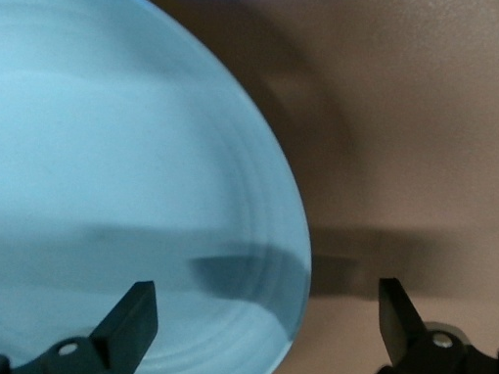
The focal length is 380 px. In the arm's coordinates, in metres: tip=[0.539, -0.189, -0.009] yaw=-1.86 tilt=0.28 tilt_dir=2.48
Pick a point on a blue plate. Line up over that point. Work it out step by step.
Blue plate: at (131, 166)
Going straight down, the gripper lands at: (269, 284)
Error right in the picture ≈ -0.053 m
Error up in the picture ≈ 0.054 m
Picture right, in the arm's axes = (cos(yaw), sin(yaw)) = (cos(-1.86), sin(-1.86)) = (-0.285, -0.958)
Picture up, in the arm's axes = (-sin(yaw), cos(yaw)) = (0.958, -0.285)
Move = error right * picture right + error up * picture up = -0.053 * (-0.285, -0.958) + 0.054 * (0.958, -0.285) = (0.067, 0.035) m
Target = tip + move = (0.539, -0.189) + (0.067, 0.035) = (0.606, -0.154) m
Distance to move = sqrt(0.067^2 + 0.035^2) = 0.076 m
Lined up already (within 0.02 m)? 0.076 >= 0.02, so no
